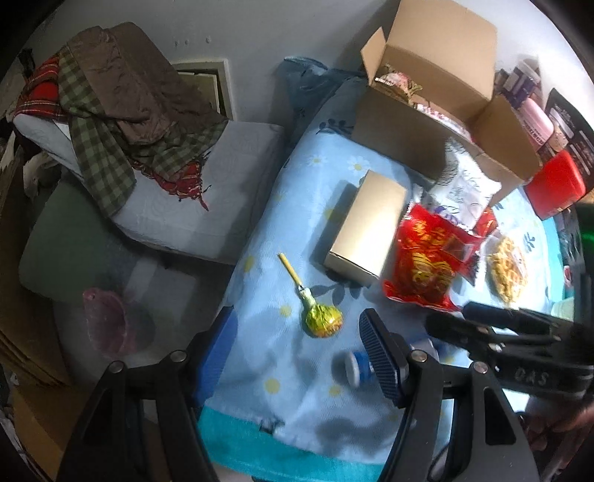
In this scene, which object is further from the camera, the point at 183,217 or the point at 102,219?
the point at 102,219

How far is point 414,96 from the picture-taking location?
0.315 m

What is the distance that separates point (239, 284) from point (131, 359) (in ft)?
2.980

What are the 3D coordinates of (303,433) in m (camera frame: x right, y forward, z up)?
(0.005, 0.137, -0.143)

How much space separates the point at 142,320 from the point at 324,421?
96.2 centimetres

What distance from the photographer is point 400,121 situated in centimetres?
19.6

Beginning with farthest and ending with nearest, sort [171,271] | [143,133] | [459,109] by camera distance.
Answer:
[171,271]
[143,133]
[459,109]

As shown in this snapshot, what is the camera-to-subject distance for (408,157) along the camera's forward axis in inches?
9.34

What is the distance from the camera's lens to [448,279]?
6.75 inches

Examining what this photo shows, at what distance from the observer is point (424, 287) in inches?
6.70

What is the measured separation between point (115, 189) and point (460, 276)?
656 millimetres

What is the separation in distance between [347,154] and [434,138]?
10.5 cm

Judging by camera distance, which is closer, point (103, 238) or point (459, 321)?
point (459, 321)

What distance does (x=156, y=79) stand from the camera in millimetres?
432

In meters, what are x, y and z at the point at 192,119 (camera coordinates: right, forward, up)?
(-0.337, 0.594, 0.426)

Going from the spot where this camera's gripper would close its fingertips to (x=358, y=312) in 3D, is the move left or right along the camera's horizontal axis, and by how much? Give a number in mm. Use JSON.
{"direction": "right", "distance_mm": 52}

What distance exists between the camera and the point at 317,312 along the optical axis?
6.60 inches

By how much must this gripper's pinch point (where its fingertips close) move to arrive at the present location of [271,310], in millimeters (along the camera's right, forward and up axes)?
(-20, 44, -12)

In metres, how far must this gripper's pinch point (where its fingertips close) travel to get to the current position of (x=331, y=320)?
0.045

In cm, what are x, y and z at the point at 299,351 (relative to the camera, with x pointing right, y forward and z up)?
(0.2, 16.6, -7.8)

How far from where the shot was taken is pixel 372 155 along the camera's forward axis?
9.80 inches

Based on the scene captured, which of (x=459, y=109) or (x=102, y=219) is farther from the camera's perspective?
(x=102, y=219)

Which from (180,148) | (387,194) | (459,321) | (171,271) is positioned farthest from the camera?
(171,271)

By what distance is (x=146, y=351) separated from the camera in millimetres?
748

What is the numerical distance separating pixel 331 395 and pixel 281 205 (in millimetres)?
174

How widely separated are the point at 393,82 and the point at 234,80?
0.589 m

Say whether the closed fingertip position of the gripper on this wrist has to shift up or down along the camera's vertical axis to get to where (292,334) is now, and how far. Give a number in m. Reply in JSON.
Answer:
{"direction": "down", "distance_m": 0.031}
